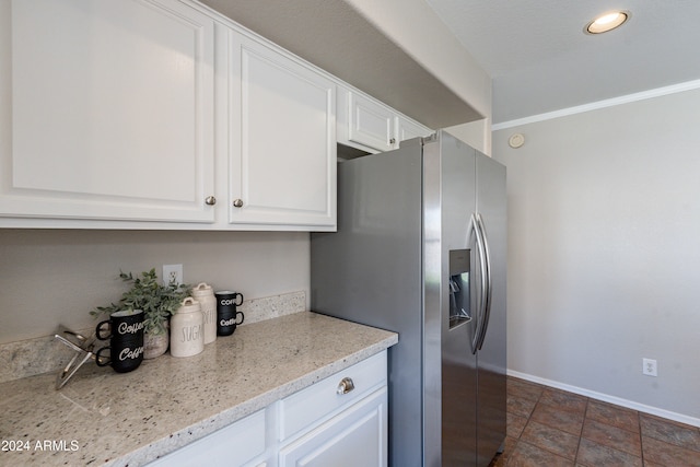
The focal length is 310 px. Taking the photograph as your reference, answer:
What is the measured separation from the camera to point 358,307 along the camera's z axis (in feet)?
4.79

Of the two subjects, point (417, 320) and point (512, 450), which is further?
point (512, 450)

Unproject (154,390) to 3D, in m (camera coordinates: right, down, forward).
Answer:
(-0.53, 0.43, 0.84)

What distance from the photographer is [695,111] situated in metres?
2.10

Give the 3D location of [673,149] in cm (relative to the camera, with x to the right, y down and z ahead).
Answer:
(226, -59, 215)

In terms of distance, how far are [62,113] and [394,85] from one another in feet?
4.25

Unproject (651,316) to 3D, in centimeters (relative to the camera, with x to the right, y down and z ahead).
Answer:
(216, 60, 221)

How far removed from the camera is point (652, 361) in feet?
7.22

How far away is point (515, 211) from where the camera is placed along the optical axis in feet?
9.16

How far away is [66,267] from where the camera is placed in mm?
1005

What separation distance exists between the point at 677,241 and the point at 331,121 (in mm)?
2508

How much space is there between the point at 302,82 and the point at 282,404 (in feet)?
3.99

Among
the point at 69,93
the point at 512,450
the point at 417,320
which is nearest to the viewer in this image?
the point at 69,93

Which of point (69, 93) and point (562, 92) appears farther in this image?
point (562, 92)

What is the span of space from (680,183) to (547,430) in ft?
6.29

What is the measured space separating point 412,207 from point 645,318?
2.23 metres

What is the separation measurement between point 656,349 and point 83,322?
3322 millimetres

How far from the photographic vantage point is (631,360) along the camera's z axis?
227cm

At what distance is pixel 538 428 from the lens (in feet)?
6.77

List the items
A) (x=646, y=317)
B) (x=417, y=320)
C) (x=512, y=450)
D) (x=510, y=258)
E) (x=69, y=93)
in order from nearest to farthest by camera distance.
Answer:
1. (x=69, y=93)
2. (x=417, y=320)
3. (x=512, y=450)
4. (x=646, y=317)
5. (x=510, y=258)

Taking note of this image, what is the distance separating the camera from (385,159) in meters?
1.37

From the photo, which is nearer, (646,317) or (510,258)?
(646,317)

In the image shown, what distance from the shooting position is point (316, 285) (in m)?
1.69
